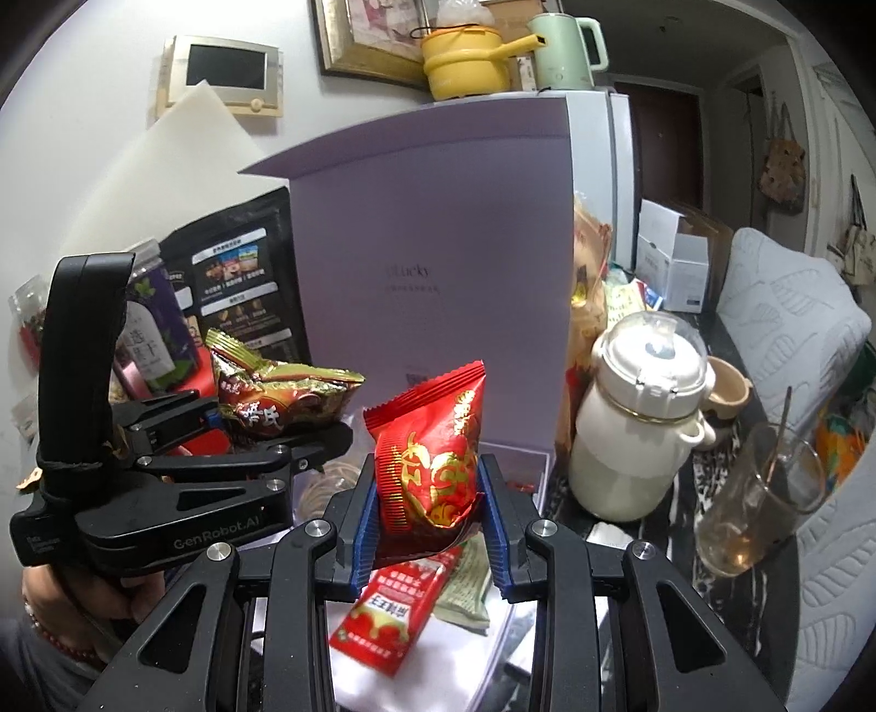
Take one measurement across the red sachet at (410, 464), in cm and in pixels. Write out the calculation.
Real size ≈ 3.2 cm
Endpoints: (375, 467), (476, 460)
Apparent size = √((476 - 375)² + (467 - 460)²) = 101 px
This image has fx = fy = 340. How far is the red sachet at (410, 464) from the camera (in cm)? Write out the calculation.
Depth = focal length × real size / apparent size = 340 × 3.2 / 101 = 10.8 cm
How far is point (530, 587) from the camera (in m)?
0.063
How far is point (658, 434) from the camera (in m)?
0.175
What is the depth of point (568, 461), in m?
0.272
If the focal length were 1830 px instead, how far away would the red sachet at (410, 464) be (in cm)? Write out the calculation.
Depth = focal length × real size / apparent size = 1830 × 3.2 / 101 = 58.0 cm
